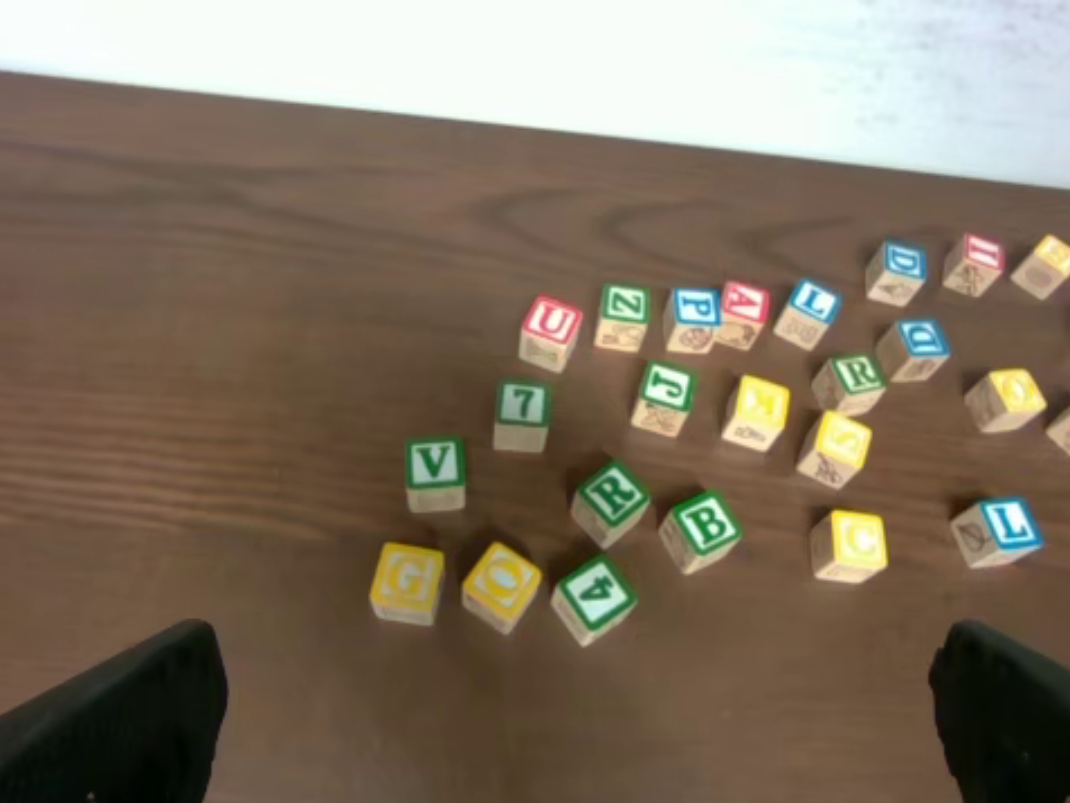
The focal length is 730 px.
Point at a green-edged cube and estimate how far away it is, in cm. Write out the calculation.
Pixel: (594, 597)
Endpoints: (562, 621), (623, 578)
Apparent size = sqrt((623 - 562)^2 + (621 - 578)^2) = 75 px
Physical size ≈ 3.7 cm
Depth = focal length * physical size / apparent size = 730 * 3.7 / 75 = 36.0 cm
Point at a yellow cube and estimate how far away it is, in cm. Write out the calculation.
Pixel: (504, 581)
Endpoints: (481, 616), (520, 558)
Apparent size = sqrt((520 - 481)^2 + (616 - 558)^2) = 70 px
Physical size ≈ 3.4 cm
Depth = focal length * physical size / apparent size = 730 * 3.4 / 70 = 35.5 cm
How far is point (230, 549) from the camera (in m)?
0.380
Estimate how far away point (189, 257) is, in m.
0.474
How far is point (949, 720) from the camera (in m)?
0.092
